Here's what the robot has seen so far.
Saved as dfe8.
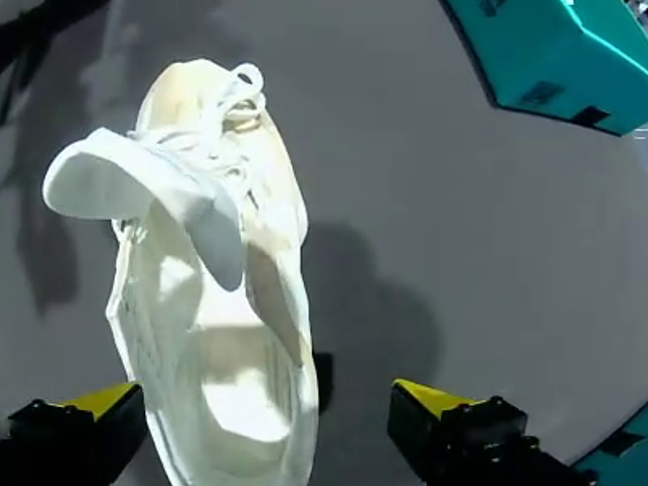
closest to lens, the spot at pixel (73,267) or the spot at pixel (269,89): the spot at pixel (73,267)
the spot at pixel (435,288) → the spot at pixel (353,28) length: 0.253 m
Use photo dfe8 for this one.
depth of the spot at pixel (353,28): 0.291 m
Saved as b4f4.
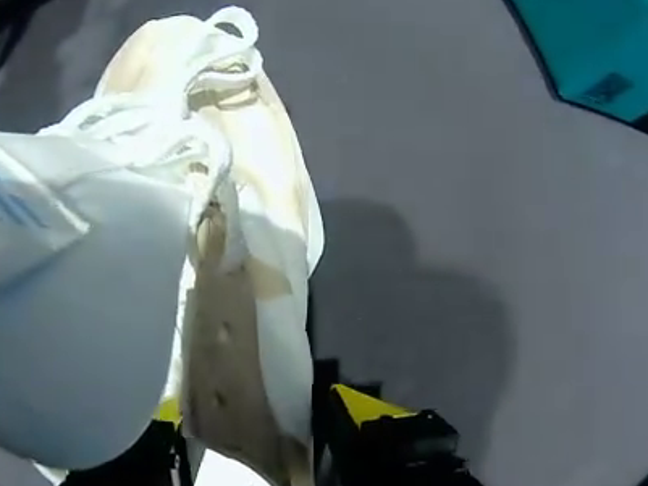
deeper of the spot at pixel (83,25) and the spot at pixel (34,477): the spot at pixel (83,25)
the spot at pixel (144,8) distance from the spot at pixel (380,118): 0.199 m
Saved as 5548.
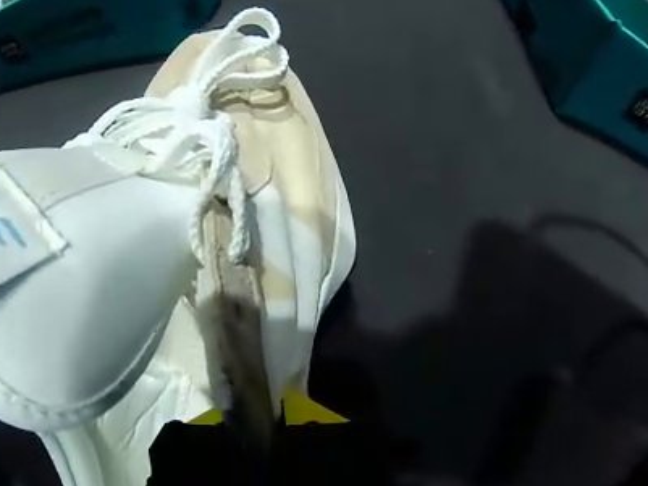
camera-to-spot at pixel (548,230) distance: 0.248 m
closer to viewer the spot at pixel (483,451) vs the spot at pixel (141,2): the spot at pixel (483,451)
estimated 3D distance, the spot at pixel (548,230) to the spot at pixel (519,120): 0.114 m
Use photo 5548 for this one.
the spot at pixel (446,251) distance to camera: 0.240 m
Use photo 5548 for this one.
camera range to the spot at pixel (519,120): 0.286 m
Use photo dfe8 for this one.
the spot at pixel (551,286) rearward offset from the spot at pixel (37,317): 0.083 m
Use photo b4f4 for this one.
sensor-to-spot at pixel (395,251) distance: 0.183 m
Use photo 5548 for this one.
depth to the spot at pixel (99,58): 0.300 m
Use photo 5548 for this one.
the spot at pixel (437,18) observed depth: 0.337 m
